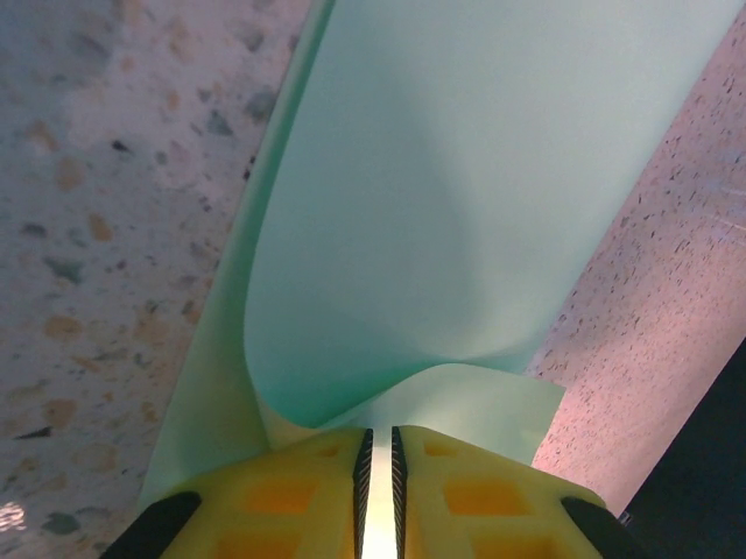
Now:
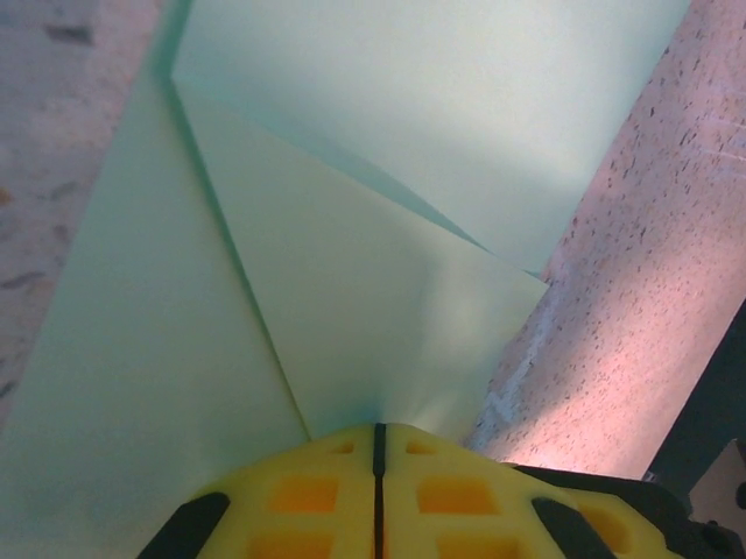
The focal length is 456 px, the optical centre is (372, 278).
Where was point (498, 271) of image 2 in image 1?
[516, 364]
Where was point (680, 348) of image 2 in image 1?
[663, 406]
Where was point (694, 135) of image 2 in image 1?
[688, 243]
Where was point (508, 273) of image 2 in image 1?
[524, 364]
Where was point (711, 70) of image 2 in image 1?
[705, 196]
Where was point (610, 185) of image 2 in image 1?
[612, 291]
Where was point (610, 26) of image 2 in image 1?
[624, 187]
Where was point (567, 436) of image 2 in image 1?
hidden
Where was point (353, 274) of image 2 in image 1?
[416, 378]
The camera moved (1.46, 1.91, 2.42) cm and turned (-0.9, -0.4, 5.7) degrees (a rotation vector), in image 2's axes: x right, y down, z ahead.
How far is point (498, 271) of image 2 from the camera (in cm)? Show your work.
In image 1: (516, 364)
Lens distortion: small
Corrected for the turn = (516, 364) rotated by (0.9, 0.4, -5.7) degrees = (527, 342)
Disparity in y = 342 - 271 = 71 px
Pixels from centre = 342 - 278 = 64 px
Depth = (focal length · move down - pixels from centre · move ahead) / disparity = (456 · 1.91 - 64 · 2.42) / 71 = (870.96 - 154.88) / 71 = 716.08 / 71 = 10.1 cm
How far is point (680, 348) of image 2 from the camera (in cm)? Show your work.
In image 1: (663, 406)
Lens distortion: small
Corrected for the turn = (663, 406) rotated by (0.9, 0.4, -5.7) degrees = (677, 369)
Disparity in y = 369 - 348 = 21 px
Pixels from centre = 369 - 278 = 91 px
Depth = (focal length · move down - pixels from centre · move ahead) / disparity = (456 · 1.91 - 91 · 2.42) / 21 = (870.96 - 220.22) / 21 = 650.74 / 21 = 31.0 cm
